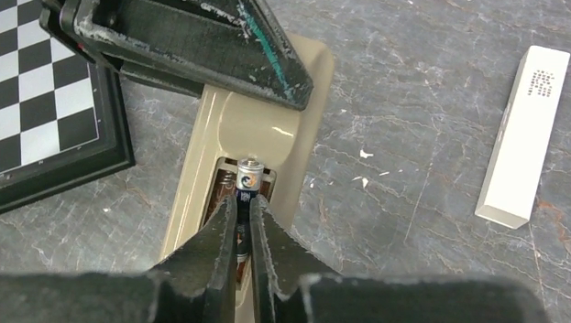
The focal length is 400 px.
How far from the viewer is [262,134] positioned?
0.498ft

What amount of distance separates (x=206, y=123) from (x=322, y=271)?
0.090m

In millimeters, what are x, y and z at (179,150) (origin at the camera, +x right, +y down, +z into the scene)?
(-97, -10, 354)

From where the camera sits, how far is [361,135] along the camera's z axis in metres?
0.346

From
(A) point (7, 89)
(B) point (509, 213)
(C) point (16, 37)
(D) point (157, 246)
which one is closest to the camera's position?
(B) point (509, 213)

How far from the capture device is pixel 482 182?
321 mm

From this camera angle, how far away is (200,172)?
0.151 metres

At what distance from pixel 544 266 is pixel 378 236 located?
11.1 centimetres

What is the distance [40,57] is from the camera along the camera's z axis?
370 millimetres

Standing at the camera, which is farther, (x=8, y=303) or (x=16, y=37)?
(x=16, y=37)

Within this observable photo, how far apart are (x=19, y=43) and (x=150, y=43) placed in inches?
13.57

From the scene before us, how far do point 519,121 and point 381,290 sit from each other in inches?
12.88

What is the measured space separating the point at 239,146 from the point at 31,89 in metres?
0.308

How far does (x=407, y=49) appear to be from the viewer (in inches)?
15.03

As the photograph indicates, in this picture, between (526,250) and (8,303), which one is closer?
(8,303)

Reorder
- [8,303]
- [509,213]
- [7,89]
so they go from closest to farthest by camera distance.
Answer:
1. [8,303]
2. [509,213]
3. [7,89]

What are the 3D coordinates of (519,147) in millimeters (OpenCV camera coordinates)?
(169, -10, 304)

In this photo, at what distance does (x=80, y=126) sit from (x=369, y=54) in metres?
0.273

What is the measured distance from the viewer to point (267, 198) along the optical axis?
15.4 centimetres

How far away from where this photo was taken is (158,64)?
5.25 inches

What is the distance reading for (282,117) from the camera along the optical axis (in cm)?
15.3

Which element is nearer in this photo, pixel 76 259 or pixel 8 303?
pixel 8 303

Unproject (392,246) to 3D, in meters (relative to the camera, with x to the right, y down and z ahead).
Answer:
(0.079, 0.063, 0.303)
